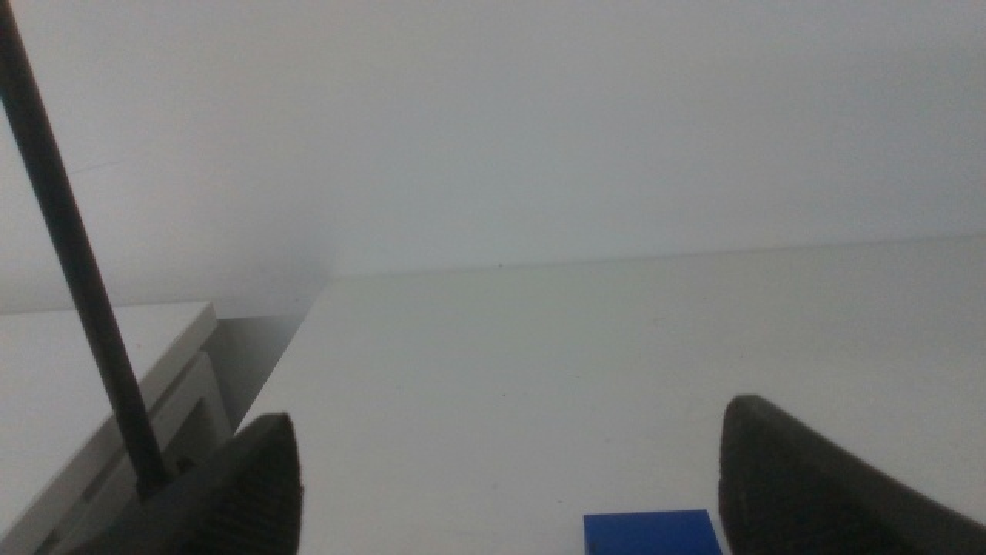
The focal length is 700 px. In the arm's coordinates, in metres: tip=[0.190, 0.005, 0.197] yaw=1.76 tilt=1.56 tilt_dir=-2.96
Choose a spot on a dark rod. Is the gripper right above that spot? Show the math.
Dark rod: at (19, 87)
Spot straight below the gripper: below the image
Gap right in the image ≈ -0.241 m
Gap up in the image ≈ 0.272 m
Image right, in the arm's axes = (cos(yaw), sin(yaw)) = (cos(1.76), sin(1.76)) = (-0.188, 0.982)
Image up, in the arm's axes = (-sin(yaw), cos(yaw)) = (-0.982, -0.188)
Move = gap right * image right + gap up * image up = -0.241 * (-0.188, 0.982) + 0.272 * (-0.982, -0.188) = (-0.222, -0.288) m
Target = tip + move = (0.190, 0.005) + (-0.222, -0.288) = (-0.032, -0.283) m
Length of the move = sqrt((-0.222)^2 + (-0.288)^2) = 0.364 m
Lined up (within 0.02 m)? 0.364 >= 0.02, so no
